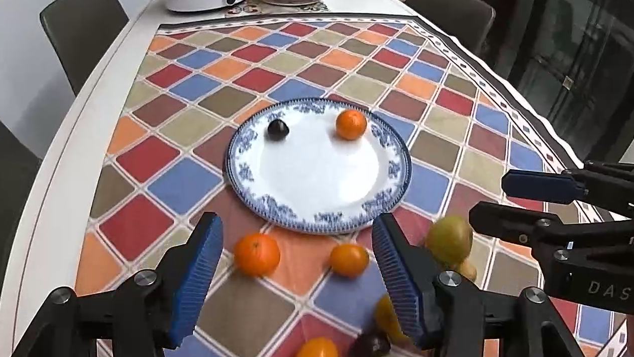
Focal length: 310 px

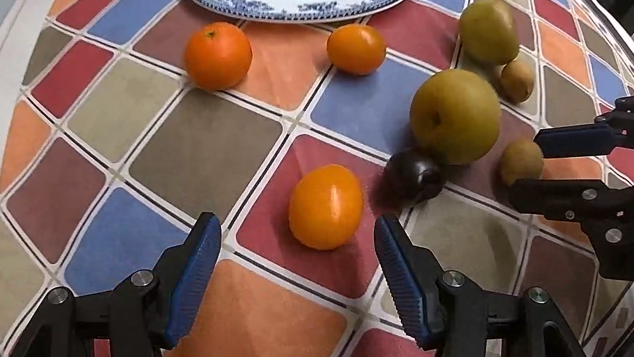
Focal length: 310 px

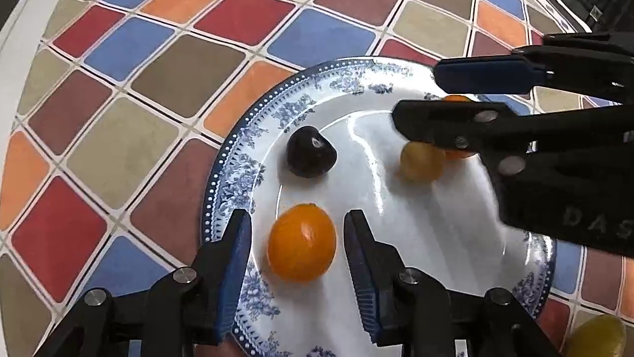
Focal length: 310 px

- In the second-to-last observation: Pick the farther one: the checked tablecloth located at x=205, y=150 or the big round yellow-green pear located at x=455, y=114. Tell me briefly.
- That's the checked tablecloth.
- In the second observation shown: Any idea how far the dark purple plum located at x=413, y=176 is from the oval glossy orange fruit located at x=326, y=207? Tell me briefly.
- 42mm
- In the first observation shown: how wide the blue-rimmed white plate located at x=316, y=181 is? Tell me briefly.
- 215mm, roughly.
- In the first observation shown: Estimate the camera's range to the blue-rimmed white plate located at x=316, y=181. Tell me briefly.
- 342mm from the camera.
